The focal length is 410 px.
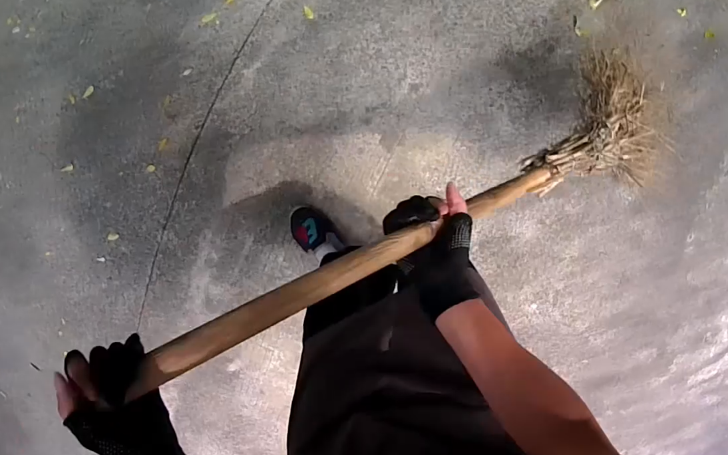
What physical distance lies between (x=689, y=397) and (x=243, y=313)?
96.80 inches

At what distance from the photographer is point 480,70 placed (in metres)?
1.08

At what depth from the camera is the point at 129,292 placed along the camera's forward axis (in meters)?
1.17

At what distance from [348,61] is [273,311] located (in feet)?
2.81

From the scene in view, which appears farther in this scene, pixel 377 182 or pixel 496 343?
pixel 377 182

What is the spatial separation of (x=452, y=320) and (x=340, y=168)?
0.77 m

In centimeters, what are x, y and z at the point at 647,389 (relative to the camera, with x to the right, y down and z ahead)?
(137.3, 80.8, 156.0)

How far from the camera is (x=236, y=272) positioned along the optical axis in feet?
3.93

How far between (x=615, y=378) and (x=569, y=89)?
1.28 metres

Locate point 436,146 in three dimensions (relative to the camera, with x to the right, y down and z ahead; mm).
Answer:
(199, -229, 1137)

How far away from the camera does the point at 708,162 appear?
47.62 inches

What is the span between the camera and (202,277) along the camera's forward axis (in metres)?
1.19

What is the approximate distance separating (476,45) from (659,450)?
2541mm

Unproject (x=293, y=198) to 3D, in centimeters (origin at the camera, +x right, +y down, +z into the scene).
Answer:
(-20.1, -8.3, 115.2)

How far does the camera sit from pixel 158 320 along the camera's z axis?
1.20 m

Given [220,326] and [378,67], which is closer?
[220,326]

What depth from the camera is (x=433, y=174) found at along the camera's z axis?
1.15 m

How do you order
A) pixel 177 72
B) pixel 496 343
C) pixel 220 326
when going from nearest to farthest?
pixel 220 326
pixel 496 343
pixel 177 72

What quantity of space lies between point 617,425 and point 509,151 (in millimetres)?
1625

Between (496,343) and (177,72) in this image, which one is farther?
(177,72)

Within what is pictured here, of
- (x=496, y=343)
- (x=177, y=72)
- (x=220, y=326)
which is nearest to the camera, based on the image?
(x=220, y=326)

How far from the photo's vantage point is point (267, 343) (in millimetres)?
1266

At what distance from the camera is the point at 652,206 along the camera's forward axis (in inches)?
49.06
